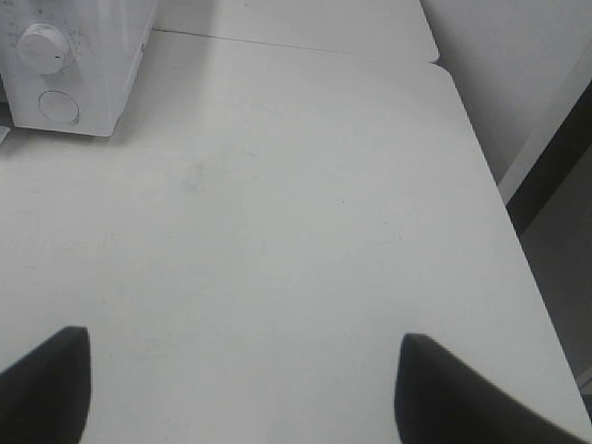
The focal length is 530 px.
Could the fingertips reach the round button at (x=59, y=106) only by traveling more than 9.6 inches in a straight line?
Yes.
If the gripper moves 7.7 inches straight forward, do its fingertips undershoot the position level with the microwave at (x=1, y=60)?
Yes.
To be centred horizontally in the shot, must the microwave at (x=1, y=60) move to the right or to the left?
Right.
